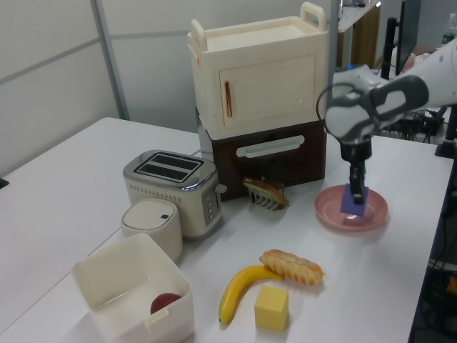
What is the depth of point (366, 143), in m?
1.06
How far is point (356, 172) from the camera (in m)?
1.07
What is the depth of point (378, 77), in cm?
95.7
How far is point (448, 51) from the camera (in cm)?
71.5
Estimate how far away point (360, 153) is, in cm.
105.6
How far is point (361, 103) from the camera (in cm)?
84.6
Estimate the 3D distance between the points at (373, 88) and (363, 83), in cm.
4.1
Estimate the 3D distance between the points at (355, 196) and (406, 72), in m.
0.42
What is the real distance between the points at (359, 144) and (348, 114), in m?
0.20
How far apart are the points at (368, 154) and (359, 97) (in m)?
0.26
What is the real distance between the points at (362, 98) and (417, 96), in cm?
11.5
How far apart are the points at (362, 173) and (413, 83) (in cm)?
37.7
